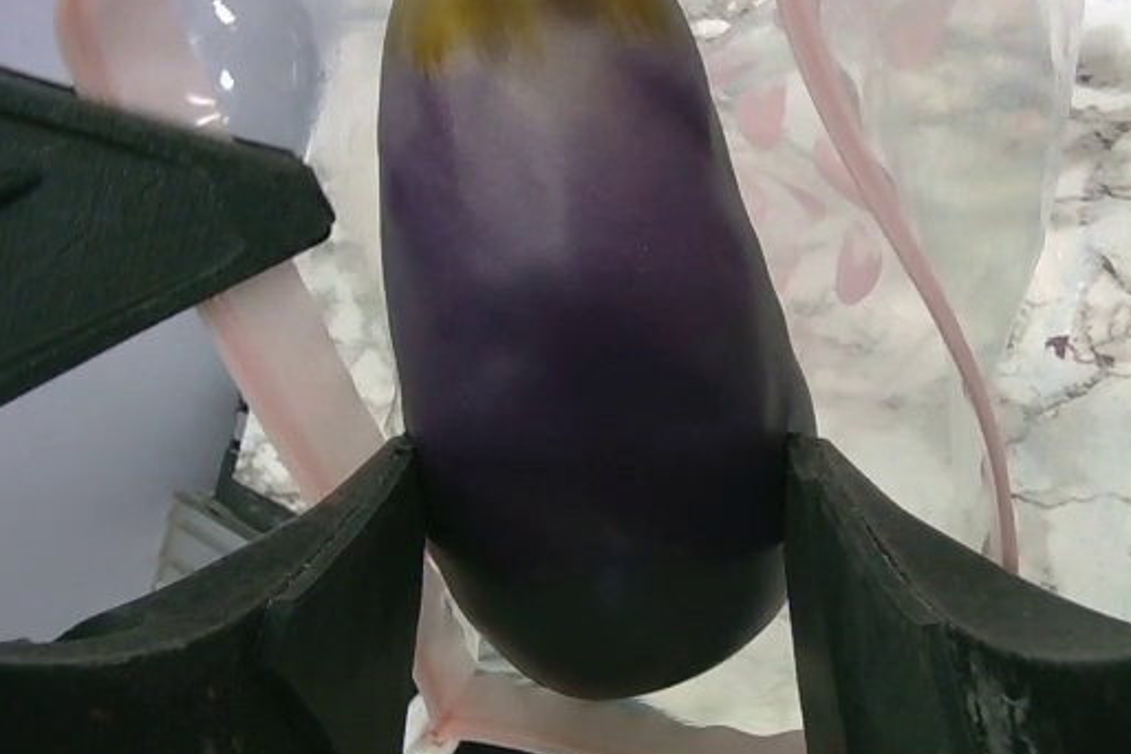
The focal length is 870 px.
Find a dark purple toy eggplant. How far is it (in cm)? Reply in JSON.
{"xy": [605, 393], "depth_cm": 12.3}
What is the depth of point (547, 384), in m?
0.122
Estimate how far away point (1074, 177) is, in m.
0.343
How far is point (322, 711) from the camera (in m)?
0.083
